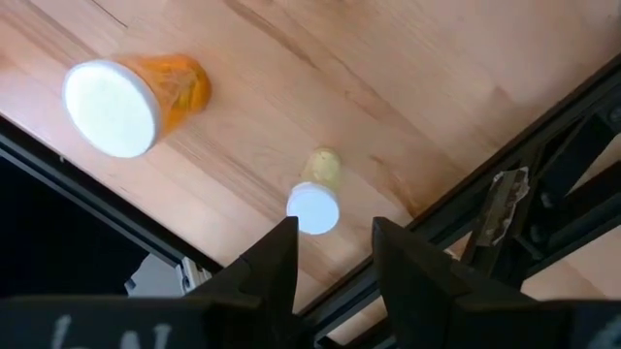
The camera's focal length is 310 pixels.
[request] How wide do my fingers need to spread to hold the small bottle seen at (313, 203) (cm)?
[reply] 2.1 centimeters
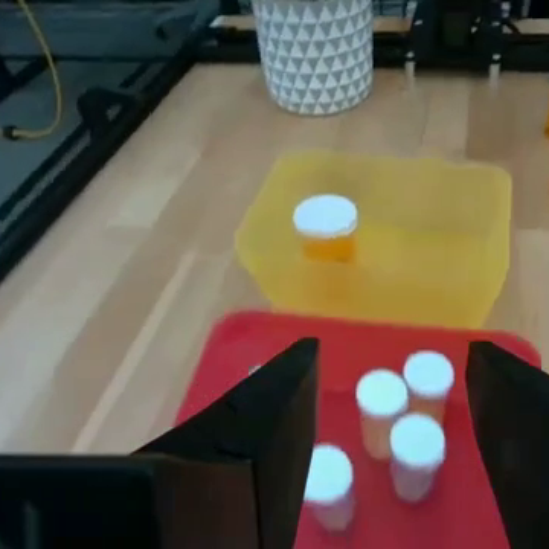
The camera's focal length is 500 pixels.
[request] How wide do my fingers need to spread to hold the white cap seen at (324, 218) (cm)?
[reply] 4.5 centimeters
